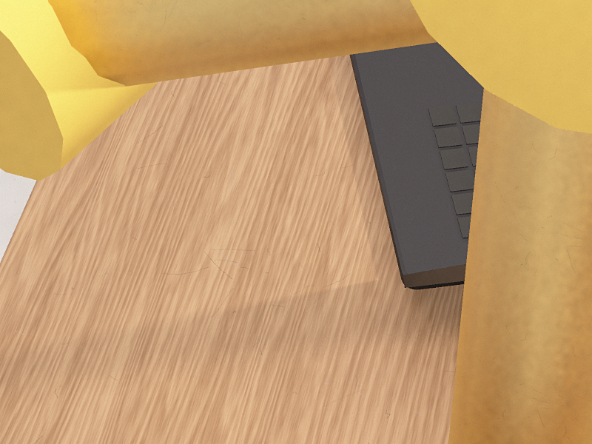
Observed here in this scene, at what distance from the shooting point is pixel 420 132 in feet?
3.36

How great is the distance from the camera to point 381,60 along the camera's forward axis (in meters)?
1.06

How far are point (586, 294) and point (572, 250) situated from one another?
2.3cm

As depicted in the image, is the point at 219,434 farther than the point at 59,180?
No

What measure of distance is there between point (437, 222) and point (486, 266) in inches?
17.72

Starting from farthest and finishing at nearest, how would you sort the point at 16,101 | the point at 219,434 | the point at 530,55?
the point at 219,434, the point at 16,101, the point at 530,55

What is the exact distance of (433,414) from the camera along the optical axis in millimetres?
904

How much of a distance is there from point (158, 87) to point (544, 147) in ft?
2.08

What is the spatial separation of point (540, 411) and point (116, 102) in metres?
0.20

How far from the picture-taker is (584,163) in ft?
1.49

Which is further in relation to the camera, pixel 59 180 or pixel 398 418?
pixel 59 180

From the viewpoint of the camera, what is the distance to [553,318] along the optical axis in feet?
1.70

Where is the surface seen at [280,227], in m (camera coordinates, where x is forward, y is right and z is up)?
(0.990, -0.010, -0.004)

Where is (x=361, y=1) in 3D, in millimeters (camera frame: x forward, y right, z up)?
(460, 20, 66)

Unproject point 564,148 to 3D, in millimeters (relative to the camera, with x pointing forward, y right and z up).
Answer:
(454, 80, 22)

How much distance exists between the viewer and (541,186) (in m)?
0.47

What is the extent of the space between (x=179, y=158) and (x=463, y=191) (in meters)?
0.19

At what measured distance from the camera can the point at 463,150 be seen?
3.319 feet

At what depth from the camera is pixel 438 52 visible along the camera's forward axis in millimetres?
1068

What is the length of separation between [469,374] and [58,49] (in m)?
0.20

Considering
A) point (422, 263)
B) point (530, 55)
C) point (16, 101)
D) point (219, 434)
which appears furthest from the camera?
point (422, 263)

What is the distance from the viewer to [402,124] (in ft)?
3.37

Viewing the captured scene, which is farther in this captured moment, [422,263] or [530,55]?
[422,263]
